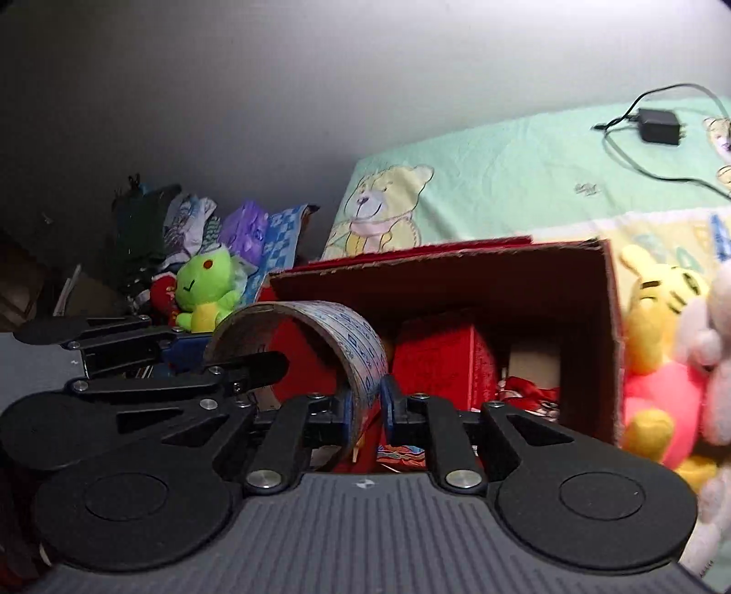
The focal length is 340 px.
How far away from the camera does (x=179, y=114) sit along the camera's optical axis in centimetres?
53.7

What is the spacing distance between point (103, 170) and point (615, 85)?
3.754 feet

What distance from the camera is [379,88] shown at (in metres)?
0.472

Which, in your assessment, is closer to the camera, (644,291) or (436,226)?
(644,291)

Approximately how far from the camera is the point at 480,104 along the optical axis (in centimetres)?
46.2

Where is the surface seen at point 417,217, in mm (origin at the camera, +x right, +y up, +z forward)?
(69, 111, 456)

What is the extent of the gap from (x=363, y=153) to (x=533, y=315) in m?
0.456

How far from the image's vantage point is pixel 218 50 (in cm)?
42.2

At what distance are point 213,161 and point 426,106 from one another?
1.478 ft

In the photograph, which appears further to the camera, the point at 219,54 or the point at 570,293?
the point at 219,54

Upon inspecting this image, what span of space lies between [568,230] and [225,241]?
575 millimetres

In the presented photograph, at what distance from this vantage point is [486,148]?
463mm

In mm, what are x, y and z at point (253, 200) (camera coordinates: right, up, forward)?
(-235, 204, 665)

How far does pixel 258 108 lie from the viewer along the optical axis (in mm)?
524

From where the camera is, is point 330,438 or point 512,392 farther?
point 512,392

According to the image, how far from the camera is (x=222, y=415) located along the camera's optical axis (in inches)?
3.18

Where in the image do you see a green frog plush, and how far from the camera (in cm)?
[205,293], 49.8 cm

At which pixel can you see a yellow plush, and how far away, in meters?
[658, 297], 0.167 meters

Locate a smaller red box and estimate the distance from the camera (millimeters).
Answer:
(438,361), 265 millimeters

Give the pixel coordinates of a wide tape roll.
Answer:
[360,334]

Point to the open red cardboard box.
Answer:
(612, 320)

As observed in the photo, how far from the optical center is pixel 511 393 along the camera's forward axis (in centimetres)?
24.6
